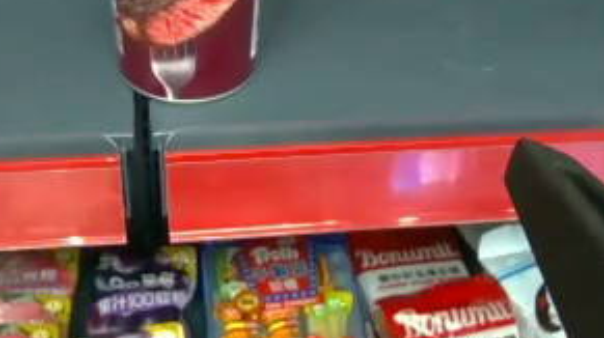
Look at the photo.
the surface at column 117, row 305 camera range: 26 inches.
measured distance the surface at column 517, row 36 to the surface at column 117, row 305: 18 inches.
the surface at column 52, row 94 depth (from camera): 12 inches.
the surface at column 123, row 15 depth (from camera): 11 inches.
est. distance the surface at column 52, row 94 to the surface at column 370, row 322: 19 inches.
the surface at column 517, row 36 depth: 15 inches.
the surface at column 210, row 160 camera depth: 11 inches.
